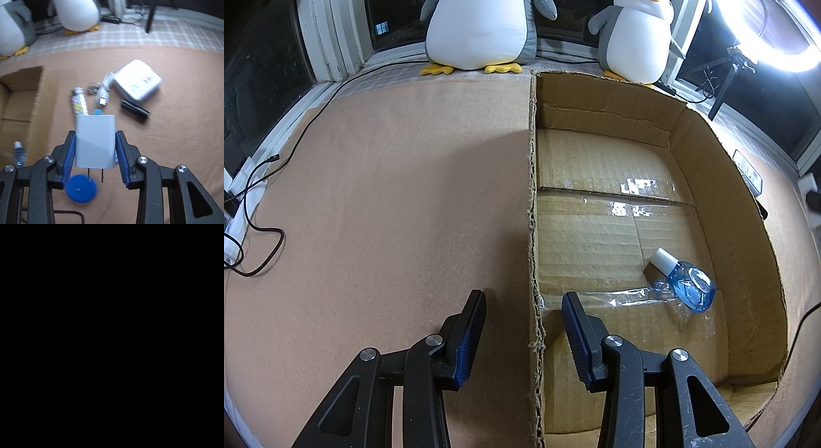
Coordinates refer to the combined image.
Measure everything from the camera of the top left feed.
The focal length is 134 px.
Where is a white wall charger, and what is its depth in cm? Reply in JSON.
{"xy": [94, 140], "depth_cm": 10.8}
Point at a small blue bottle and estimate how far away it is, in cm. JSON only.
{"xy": [20, 155], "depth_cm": 21.0}
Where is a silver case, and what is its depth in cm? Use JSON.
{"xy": [138, 82], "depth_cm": 22.0}
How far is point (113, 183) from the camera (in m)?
0.178
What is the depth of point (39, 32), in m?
0.434
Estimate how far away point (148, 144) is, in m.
0.193
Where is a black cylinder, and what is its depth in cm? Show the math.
Pixel: (135, 111)
Edge pixels: (120, 101), (147, 118)
Apparent span = √((147 − 120)² + (118 − 101)²) = 32 px
True span ≈ 5.3 cm
Distance from the camera = focal length × true span / apparent span = 134 × 5.3 / 32 = 22.2 cm
